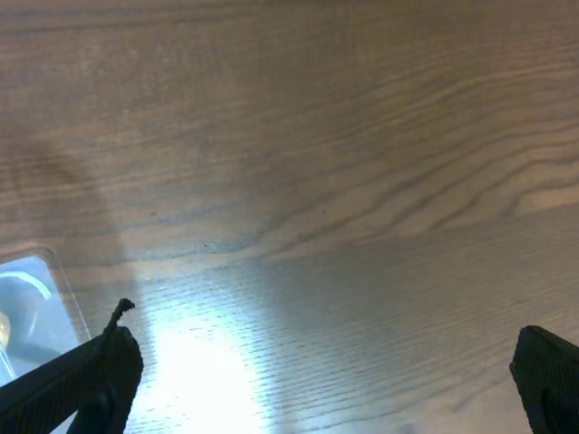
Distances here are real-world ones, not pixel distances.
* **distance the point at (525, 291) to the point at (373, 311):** 14.4 centimeters
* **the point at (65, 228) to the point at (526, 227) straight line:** 38.4 centimeters
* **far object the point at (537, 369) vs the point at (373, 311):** the point at (373, 311)
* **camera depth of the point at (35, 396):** 6.7 centimeters
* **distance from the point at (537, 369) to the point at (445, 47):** 29.1 centimeters
